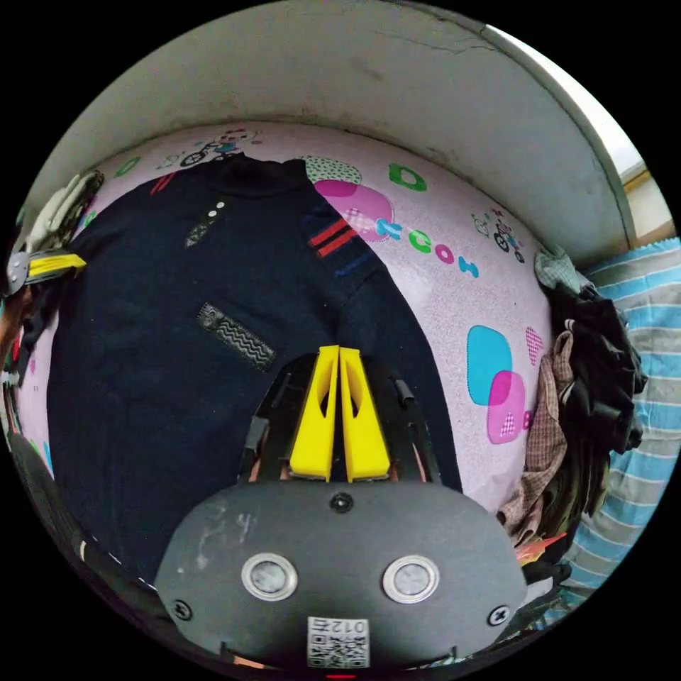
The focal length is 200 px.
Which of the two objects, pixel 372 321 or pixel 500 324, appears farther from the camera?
pixel 500 324

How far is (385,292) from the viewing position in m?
0.26

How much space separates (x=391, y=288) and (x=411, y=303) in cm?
3.9

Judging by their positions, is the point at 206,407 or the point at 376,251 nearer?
the point at 206,407

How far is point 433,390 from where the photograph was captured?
0.846 feet

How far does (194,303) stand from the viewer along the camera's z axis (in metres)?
0.20

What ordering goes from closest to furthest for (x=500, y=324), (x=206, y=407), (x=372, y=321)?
1. (x=206, y=407)
2. (x=372, y=321)
3. (x=500, y=324)

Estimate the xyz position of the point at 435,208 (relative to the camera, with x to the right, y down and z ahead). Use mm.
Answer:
(199, -296, 339)

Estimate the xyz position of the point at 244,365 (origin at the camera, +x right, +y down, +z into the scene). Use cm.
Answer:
(-10.9, 2.0, 20.7)

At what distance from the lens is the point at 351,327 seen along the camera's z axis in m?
0.24

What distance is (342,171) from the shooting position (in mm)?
302

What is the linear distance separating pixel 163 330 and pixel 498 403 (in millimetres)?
532

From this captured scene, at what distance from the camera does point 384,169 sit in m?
0.33

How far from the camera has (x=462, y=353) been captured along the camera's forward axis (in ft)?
0.93

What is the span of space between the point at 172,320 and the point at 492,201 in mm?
872

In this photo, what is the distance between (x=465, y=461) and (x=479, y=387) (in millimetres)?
124

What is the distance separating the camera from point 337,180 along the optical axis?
293 mm

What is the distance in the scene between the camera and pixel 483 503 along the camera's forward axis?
0.25 meters

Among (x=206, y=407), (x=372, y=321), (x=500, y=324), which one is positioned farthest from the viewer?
(x=500, y=324)

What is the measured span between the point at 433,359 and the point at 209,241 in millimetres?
357

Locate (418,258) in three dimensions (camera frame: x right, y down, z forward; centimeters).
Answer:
(12.5, -14.5, 29.6)

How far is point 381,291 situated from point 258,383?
0.19 m

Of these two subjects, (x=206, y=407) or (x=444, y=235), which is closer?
(x=206, y=407)
